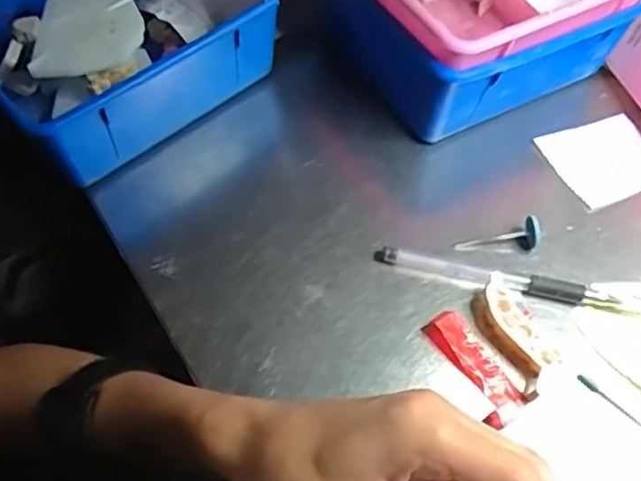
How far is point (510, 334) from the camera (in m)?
0.331
